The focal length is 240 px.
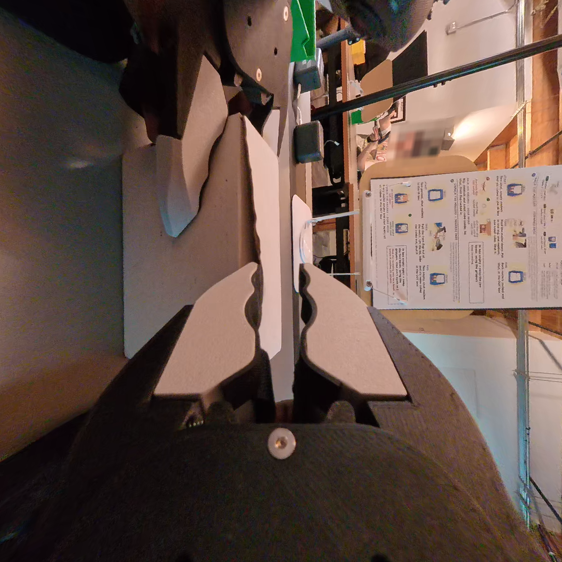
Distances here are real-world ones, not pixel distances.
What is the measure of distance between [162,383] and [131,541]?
3.2cm

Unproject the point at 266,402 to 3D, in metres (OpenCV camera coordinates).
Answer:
(-0.006, 0.048, 0.094)

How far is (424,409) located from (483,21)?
6.255 m

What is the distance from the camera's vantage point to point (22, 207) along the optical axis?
0.127m

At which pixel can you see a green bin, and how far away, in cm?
[299, 30], 27.7 cm

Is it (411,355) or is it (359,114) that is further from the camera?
(359,114)

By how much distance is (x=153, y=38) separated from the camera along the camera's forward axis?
109mm

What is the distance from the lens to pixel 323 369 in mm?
70

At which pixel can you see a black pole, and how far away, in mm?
(426, 79), 1242 mm

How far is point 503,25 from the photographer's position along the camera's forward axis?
11.702 ft

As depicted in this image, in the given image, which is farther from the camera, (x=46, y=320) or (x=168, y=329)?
(x=46, y=320)

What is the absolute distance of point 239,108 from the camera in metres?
0.178

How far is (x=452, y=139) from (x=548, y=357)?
3.846 metres

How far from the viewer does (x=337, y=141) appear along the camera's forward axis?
5.651 feet

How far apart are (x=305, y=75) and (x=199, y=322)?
2.197 feet

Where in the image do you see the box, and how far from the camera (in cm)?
[182, 289], 15.4 cm

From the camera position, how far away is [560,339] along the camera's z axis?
3459 mm

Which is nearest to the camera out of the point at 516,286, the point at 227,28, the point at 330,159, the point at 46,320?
the point at 227,28

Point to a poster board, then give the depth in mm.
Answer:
[456, 243], 492 mm

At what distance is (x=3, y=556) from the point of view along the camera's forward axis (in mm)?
106

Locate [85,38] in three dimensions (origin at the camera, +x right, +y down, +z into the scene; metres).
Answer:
(-0.123, -0.152, 0.148)
